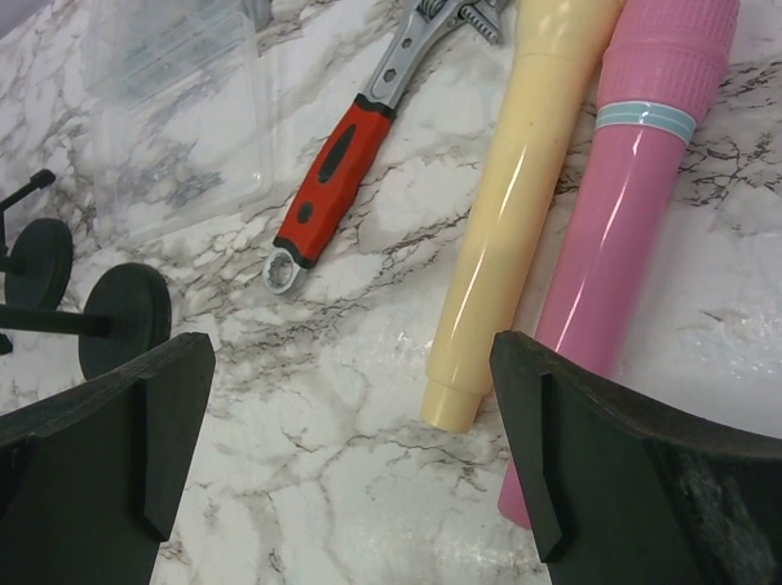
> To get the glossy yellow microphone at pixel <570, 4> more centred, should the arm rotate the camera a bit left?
no
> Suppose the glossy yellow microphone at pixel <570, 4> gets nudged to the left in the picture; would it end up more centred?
yes
